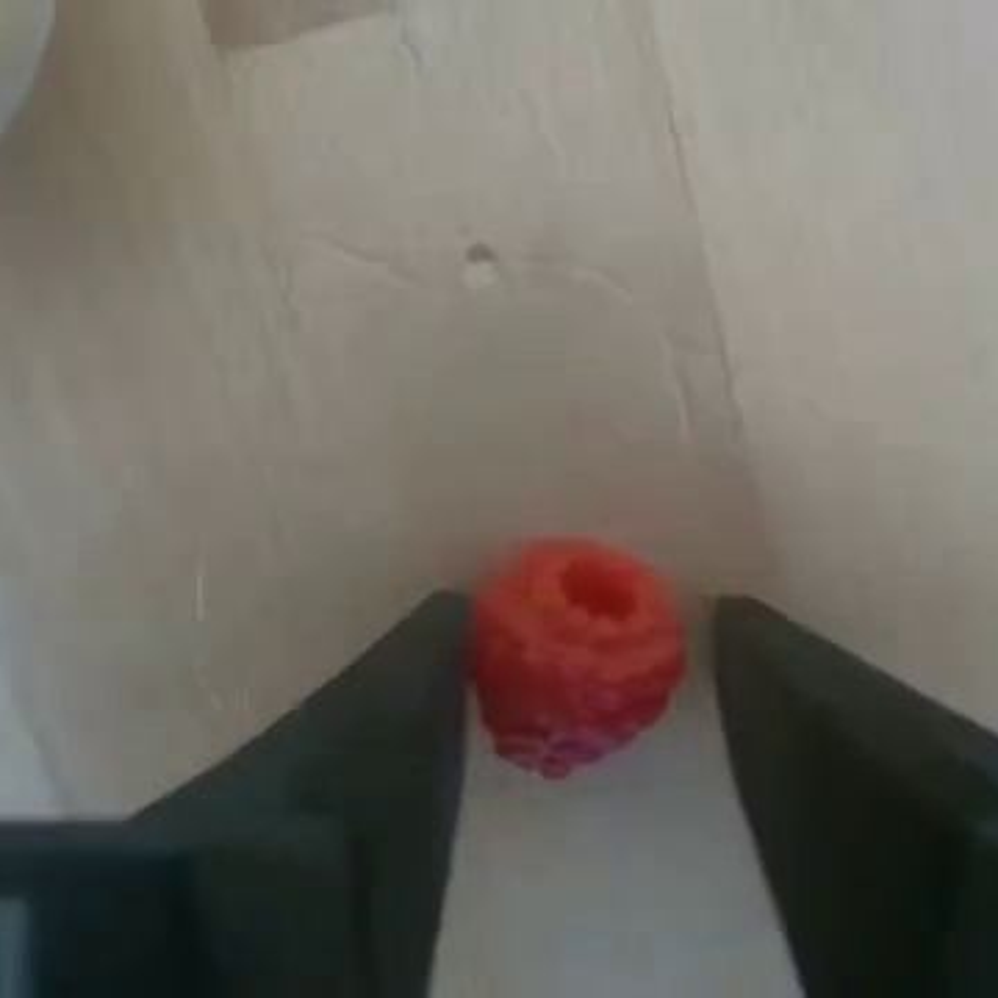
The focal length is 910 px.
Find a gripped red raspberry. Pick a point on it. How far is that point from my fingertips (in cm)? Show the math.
Where the fingertips would meet: pixel (608, 652), depth ≈ 10.9 cm
Gripped red raspberry: pixel (578, 658), depth ≈ 9.1 cm
Ahead = object depth − fingertip depth = 9.1 − 10.9 = -1.8 cm
Right of the fingertips ≈ -0.5 cm
Down from the fingertips ≈ -0.2 cm
Distance = √(ahead² + right² + down²) = √((-1.8)² + (-0.5)² + (-0.2)²) = 1.9 cm
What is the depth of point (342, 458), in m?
0.103
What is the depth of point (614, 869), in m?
0.110
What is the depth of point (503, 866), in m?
0.110
